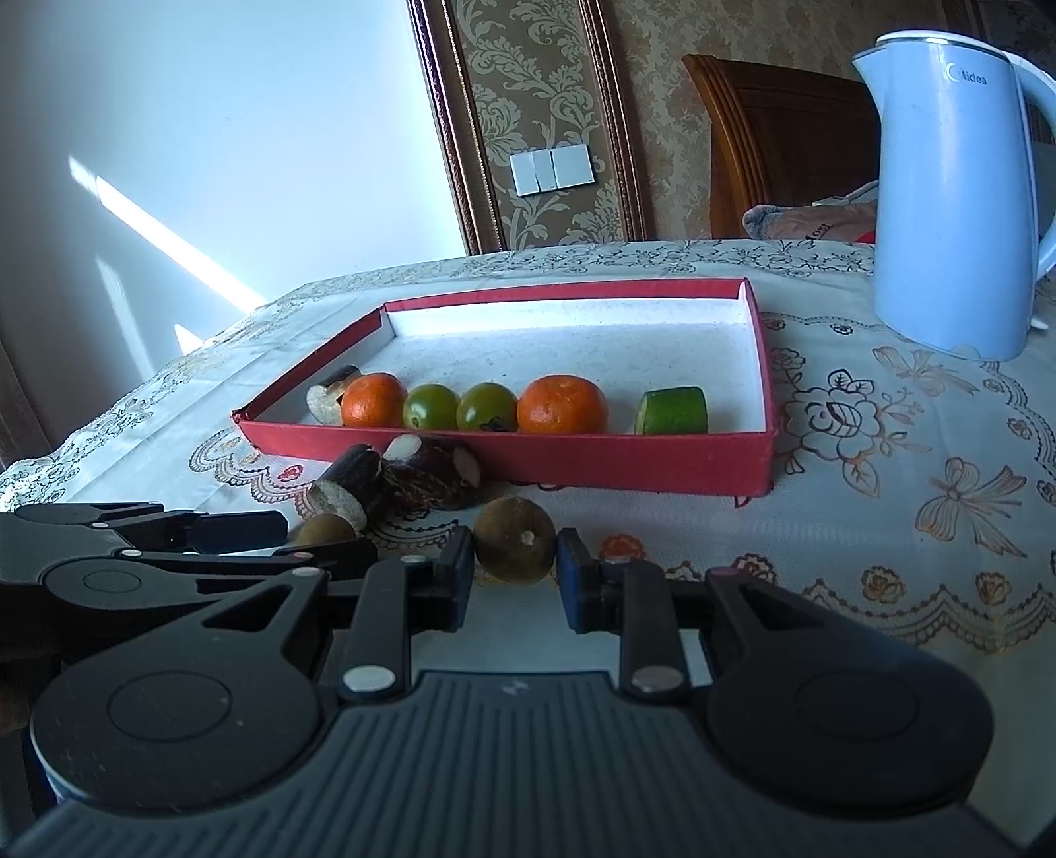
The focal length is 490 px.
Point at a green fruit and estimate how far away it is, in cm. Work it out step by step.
Position in the image: (486, 406)
Opposite edges: (457, 406), (516, 406)
Apparent size = 516 - 457 = 59 px
Real size ≈ 3.1 cm
Depth = focal length × real size / apparent size = 490 × 3.1 / 59 = 25.7 cm
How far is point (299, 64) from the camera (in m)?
0.75
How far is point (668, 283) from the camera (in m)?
0.34
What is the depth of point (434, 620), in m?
0.09
